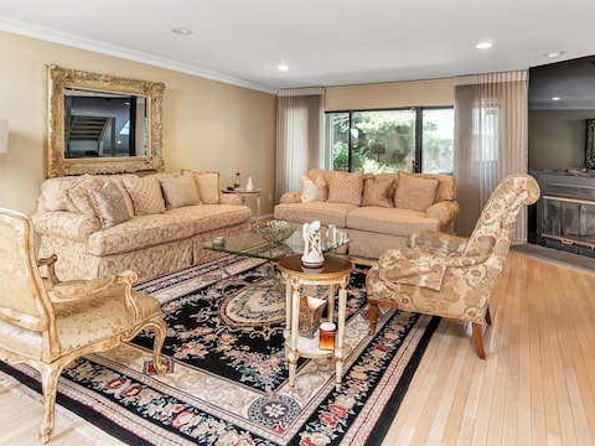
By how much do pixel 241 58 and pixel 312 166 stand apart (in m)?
2.70

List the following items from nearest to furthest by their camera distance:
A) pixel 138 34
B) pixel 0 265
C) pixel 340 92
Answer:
pixel 0 265 → pixel 138 34 → pixel 340 92

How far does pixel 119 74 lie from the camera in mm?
4969

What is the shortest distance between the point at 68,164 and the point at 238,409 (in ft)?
11.7

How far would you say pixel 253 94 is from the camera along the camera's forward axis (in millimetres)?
7240

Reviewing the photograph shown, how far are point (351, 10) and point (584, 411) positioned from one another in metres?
3.14

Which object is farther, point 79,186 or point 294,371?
point 79,186

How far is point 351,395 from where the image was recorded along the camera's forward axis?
2.17 m

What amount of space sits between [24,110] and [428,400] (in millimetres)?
4306

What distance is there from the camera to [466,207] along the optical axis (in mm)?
6433

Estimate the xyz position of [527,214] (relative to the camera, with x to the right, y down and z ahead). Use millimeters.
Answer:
(3222, -113, 5867)

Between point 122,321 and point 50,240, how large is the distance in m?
2.55

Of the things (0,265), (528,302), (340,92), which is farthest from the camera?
(340,92)

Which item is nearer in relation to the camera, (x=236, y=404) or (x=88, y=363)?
(x=236, y=404)

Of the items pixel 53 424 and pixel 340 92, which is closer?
pixel 53 424

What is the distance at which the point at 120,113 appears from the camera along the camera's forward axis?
16.6 ft

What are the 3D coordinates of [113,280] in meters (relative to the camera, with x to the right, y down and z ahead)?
(-0.88, 0.28, 2.07)

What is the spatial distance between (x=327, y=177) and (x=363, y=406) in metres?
4.33

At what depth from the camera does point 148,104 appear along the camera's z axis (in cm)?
532

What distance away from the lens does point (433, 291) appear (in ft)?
8.75

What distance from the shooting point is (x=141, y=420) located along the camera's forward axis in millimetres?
1973

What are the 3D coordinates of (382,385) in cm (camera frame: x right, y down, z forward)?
(46, 87, 227)

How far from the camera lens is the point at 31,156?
424cm
